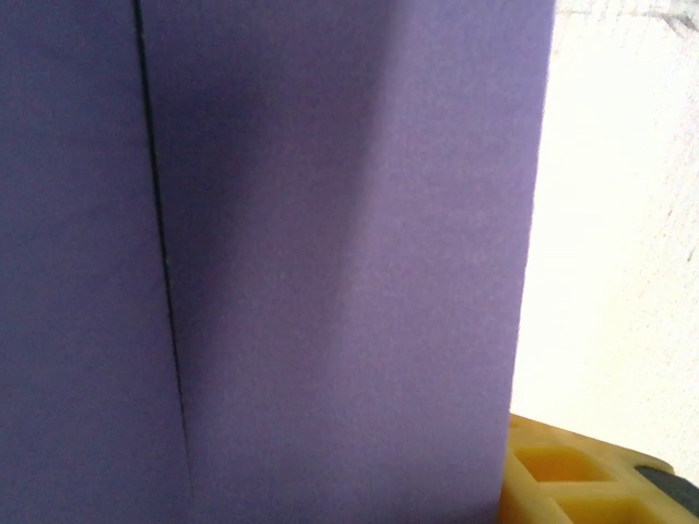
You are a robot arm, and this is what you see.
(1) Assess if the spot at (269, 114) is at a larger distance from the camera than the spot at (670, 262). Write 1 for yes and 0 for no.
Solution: 0
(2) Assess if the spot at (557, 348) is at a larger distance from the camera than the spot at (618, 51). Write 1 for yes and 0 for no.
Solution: 1
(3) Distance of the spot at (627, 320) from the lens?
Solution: about 155 mm
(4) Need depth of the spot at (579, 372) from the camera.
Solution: about 161 mm
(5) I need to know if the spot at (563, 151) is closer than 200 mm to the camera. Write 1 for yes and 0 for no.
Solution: 1
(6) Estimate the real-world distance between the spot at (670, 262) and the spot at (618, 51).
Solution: about 74 mm
